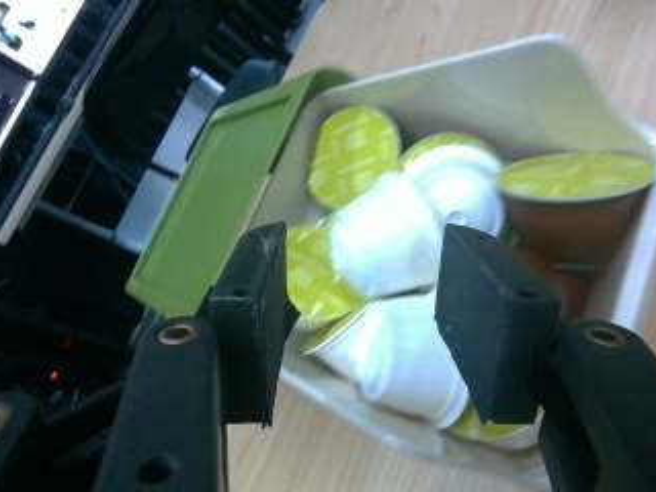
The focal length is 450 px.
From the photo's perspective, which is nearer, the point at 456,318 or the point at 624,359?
the point at 624,359

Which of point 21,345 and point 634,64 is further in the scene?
point 21,345

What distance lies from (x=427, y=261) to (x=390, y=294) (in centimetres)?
2.0

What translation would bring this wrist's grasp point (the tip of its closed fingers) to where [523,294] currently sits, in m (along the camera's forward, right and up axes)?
(-0.040, 0.024, 0.000)

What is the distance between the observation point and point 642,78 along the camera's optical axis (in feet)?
0.773

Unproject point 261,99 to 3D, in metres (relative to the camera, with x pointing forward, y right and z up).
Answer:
(0.258, -0.039, 0.085)

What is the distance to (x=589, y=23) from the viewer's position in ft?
0.907

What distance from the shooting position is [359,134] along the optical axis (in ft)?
0.724

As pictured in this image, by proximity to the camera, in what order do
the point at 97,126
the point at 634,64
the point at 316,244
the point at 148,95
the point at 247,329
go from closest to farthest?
the point at 247,329 → the point at 316,244 → the point at 634,64 → the point at 97,126 → the point at 148,95

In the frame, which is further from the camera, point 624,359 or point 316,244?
point 316,244

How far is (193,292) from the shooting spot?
223 millimetres

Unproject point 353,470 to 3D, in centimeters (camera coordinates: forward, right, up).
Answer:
(26.0, 1.5, -13.2)

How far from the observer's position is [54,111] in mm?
1535

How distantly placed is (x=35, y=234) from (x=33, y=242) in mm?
31

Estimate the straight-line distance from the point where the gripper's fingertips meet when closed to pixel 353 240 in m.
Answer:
0.061

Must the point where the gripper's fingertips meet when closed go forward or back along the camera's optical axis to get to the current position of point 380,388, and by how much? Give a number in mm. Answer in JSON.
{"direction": "forward", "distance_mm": 43}

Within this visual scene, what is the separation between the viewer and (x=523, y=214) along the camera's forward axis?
16.4 cm

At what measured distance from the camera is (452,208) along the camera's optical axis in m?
0.175

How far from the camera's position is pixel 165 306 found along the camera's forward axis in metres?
0.232

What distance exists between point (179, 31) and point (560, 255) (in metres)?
1.014

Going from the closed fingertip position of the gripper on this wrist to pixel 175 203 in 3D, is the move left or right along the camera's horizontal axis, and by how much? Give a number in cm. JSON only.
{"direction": "left", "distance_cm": 11.2}

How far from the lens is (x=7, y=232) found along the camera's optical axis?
1.245 m

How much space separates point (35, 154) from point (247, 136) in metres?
1.460

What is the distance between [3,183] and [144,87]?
851 millimetres

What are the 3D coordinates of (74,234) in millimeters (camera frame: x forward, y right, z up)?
(1664, -956, 43)

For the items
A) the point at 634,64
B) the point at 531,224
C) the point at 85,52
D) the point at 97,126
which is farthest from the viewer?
the point at 85,52

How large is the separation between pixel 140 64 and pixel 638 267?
1.014 m
